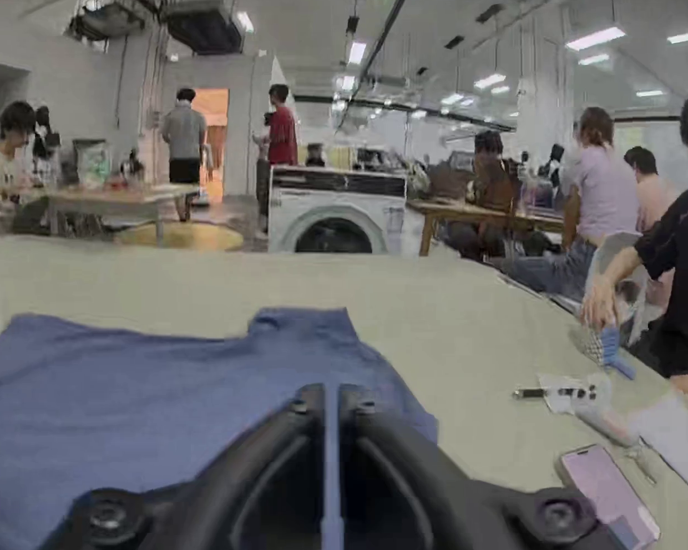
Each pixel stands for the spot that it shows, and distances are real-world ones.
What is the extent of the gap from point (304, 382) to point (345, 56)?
8.20 m

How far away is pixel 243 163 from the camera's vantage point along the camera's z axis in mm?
5723

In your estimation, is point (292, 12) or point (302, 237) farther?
point (292, 12)

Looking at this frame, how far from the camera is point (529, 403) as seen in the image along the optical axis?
37.8 cm

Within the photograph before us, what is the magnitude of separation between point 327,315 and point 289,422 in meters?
0.44

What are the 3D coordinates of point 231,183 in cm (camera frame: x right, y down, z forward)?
(-223.8, -180.1, 580.9)

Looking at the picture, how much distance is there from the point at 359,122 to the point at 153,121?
4.76m

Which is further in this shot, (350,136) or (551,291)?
(350,136)

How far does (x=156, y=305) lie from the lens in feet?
1.84

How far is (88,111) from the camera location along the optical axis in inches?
148.68

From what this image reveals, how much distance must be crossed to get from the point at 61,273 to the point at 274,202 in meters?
0.86

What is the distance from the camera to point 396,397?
1.252 feet

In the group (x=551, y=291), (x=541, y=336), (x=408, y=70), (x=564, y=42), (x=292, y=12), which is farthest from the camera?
(x=408, y=70)

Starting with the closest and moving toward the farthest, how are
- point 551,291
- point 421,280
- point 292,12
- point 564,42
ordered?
point 421,280 → point 551,291 → point 564,42 → point 292,12

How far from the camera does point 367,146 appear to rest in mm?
7274

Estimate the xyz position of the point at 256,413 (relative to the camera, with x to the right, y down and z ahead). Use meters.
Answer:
(-0.101, 0.164, 0.340)

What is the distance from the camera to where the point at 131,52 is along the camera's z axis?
13.137 ft

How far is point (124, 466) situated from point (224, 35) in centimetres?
617.4

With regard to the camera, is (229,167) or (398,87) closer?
(229,167)

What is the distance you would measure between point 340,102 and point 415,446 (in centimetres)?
809.8

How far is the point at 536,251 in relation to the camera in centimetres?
354.1

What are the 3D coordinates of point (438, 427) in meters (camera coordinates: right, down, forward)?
(0.114, 0.184, 0.343)

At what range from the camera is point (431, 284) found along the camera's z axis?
83.2 cm
